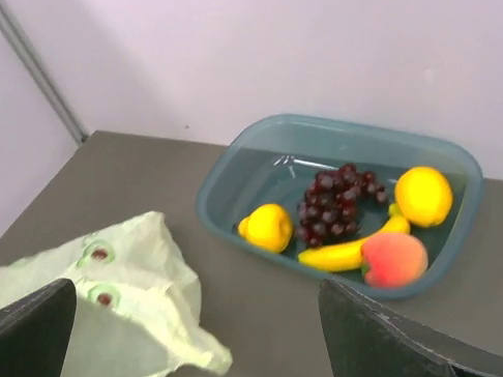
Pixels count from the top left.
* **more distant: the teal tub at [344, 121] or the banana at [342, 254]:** The teal tub
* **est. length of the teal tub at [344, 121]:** 365 mm
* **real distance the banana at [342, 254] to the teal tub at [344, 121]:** 220 mm
